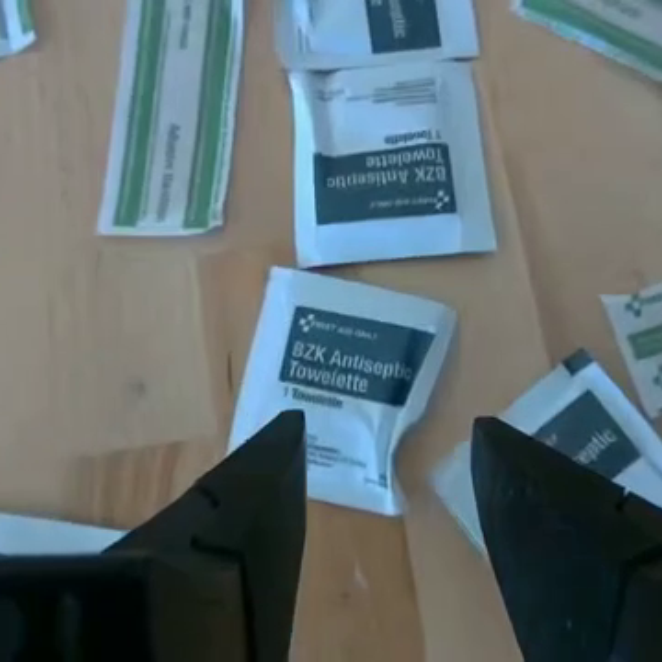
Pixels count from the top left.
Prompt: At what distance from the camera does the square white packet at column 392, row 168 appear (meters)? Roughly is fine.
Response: About 0.16 m.

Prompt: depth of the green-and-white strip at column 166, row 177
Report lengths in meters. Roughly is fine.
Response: The depth is 0.16 m.

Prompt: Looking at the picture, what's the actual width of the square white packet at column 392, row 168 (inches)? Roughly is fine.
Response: roughly 2 in

